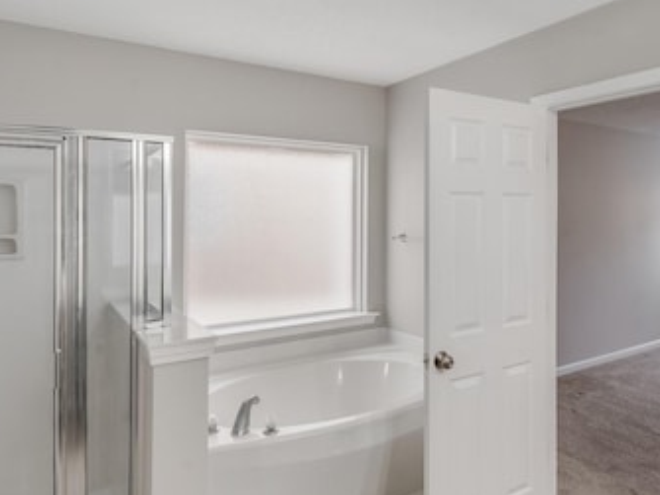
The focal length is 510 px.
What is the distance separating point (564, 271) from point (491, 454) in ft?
9.33

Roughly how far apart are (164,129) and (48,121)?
1.75 feet

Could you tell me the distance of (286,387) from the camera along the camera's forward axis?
3320mm

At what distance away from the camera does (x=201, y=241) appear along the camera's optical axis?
10.9 feet

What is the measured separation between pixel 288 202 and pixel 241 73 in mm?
868

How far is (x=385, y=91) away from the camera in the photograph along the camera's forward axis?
3.76 meters

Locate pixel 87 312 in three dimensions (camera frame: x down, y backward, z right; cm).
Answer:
(25, -224, -92)

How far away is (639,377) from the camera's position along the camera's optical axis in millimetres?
4343

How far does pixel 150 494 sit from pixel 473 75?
8.29 ft

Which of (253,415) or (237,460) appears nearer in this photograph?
(237,460)

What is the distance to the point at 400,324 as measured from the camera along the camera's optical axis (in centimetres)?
367

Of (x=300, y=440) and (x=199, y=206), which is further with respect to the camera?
(x=199, y=206)

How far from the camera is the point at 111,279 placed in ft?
7.36

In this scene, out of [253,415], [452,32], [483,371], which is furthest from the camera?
[253,415]

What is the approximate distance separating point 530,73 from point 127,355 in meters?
2.23

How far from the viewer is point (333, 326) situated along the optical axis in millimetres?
3594

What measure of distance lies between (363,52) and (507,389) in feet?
6.63

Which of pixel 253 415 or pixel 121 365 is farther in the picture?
pixel 253 415

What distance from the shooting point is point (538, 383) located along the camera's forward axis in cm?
232

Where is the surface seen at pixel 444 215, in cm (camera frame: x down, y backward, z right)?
(-13, -201, 48)

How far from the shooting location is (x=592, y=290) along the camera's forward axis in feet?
15.4

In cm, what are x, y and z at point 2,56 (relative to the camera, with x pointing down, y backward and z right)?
(-93, -277, -153)

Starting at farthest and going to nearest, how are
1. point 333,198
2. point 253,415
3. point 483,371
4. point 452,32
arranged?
point 333,198 > point 253,415 > point 452,32 > point 483,371
